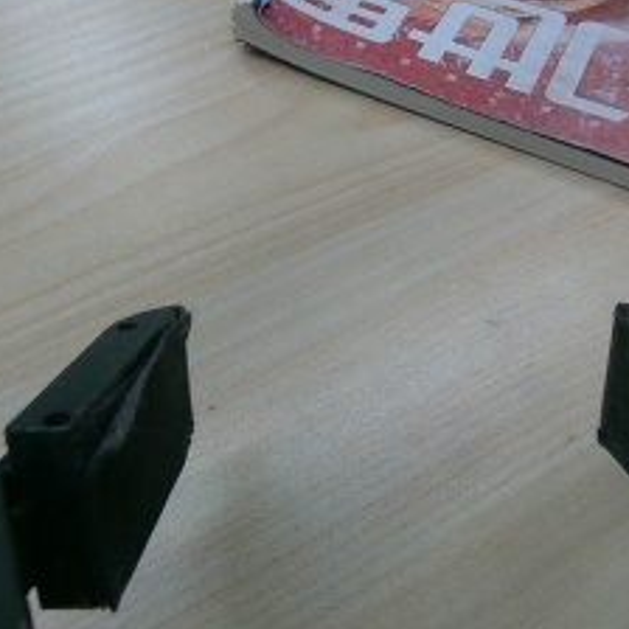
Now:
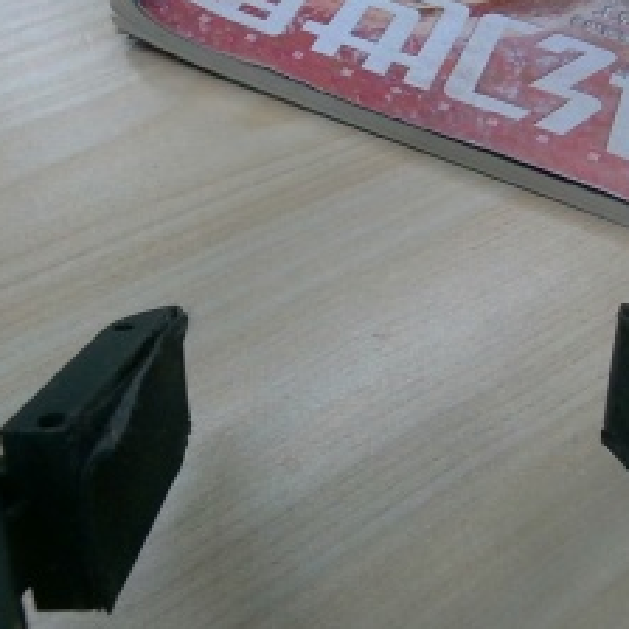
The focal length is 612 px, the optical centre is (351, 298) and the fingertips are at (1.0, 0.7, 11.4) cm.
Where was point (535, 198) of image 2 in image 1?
out of view
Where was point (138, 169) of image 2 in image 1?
[258, 167]
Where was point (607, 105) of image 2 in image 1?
out of view
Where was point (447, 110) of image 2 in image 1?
[549, 113]
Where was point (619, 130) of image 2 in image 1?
out of view
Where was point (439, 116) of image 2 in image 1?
[542, 118]
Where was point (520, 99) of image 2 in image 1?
[620, 102]
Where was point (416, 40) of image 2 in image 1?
[516, 47]
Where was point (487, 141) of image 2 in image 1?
[588, 142]
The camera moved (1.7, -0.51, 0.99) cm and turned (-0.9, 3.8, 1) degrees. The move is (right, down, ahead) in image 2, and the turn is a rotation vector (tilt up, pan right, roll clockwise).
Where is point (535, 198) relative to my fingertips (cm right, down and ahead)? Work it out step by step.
Same point in image 1: out of view, so can't triangulate
Estimated depth ~ 15.6 cm
Right of the camera = (x - centre x) * depth / focal length = (535 - 351) * 15.6 / 612 = 4.7 cm
Down from the camera = (y - centre y) * depth / focal length = (198 - 298) * 15.6 / 612 = -2.5 cm
From the fingertips = (right, down, depth) - fingertips = (4.7, -2.5, 15.6) - (1.0, 0.7, 11.4) = (3.7, -3.2, 4.2) cm
Would closing now pinch that exact spot? no
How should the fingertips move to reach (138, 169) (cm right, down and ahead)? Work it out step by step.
Same point in image 1: (258, 167)
Lens distortion: small
Without the rotation = (258, 167) rotated by (0.9, -3.8, -1) degrees = (213, 157)
Disparity in x = 213 - 138 = 75 px
Pixels from centre = 213 - 351 = -138 px
Depth = (focal length * move right - pixels from centre * move ahead) / disparity = (612 * 1.7 - (-138) * 0.99) / 75 = (1040.4 - (-136.62)) / 75 = 1177.02 / 75 = 15.7 cm
Right of the camera = (x - centre x) * depth / focal length = (138 - 351) * 15.7 / 612 = -5.5 cm
Down from the camera = (y - centre y) * depth / focal length = (169 - 298) * 15.7 / 612 = -3.3 cm
From the fingertips = (right, down, depth) - fingertips = (-5.5, -3.3, 15.7) - (1.0, 0.7, 11.4) = (-6.5, -4.0, 4.3) cm
Would closing now pinch that exact spot? no
